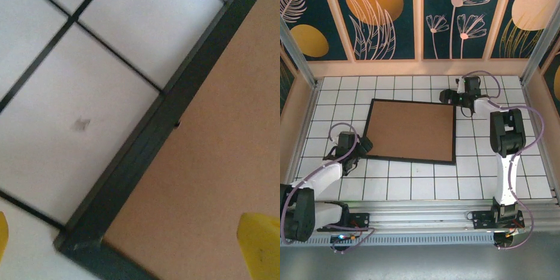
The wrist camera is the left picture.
approach-axis distance from the gripper tips to the board seen at (228, 148):
81 mm
hand lateral shift for the board seen at (228, 148):
Right: 77 mm
